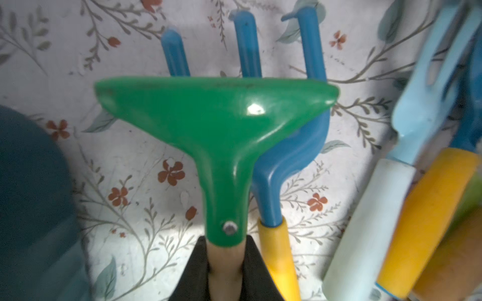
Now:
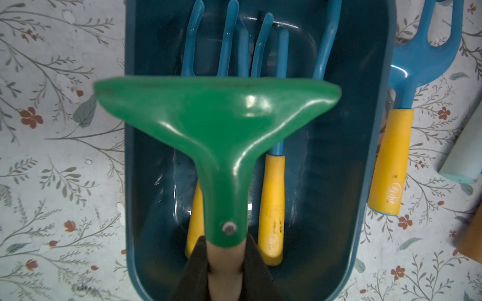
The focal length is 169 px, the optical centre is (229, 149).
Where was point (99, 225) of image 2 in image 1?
out of view
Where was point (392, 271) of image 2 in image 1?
out of view
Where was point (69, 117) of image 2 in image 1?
out of view
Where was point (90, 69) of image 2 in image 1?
out of view
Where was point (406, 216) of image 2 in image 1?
out of view
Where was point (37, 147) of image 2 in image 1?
out of view
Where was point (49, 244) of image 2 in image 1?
out of view
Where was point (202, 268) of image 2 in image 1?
on the gripper
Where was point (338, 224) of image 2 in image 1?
out of view
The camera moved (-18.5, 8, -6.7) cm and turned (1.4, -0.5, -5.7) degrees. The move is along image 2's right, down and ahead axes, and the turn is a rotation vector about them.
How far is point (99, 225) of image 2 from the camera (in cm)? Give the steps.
In image 1: out of view, so can't triangulate
Estimated depth: about 17.1 cm
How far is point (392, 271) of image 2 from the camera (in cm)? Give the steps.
In image 1: out of view, so can't triangulate
Estimated depth: about 20.1 cm
